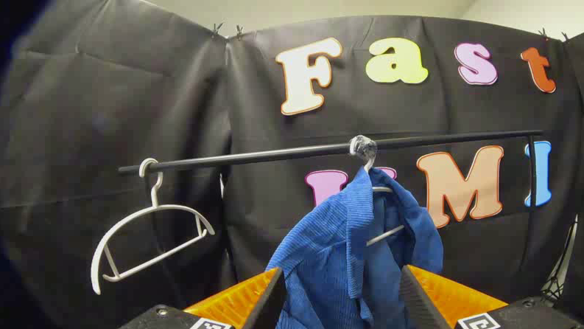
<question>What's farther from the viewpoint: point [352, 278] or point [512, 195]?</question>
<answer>point [512, 195]</answer>
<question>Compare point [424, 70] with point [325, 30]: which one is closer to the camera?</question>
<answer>point [424, 70]</answer>
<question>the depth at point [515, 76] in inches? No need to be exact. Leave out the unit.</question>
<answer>22</answer>
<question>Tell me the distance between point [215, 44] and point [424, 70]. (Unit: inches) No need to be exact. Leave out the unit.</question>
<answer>34</answer>
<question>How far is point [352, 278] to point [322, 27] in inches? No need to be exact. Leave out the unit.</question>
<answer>39</answer>
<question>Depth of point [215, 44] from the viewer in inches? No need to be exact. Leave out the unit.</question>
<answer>34</answer>
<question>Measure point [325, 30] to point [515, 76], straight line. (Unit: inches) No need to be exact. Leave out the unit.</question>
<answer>33</answer>
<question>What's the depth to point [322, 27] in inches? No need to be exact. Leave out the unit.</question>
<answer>33</answer>
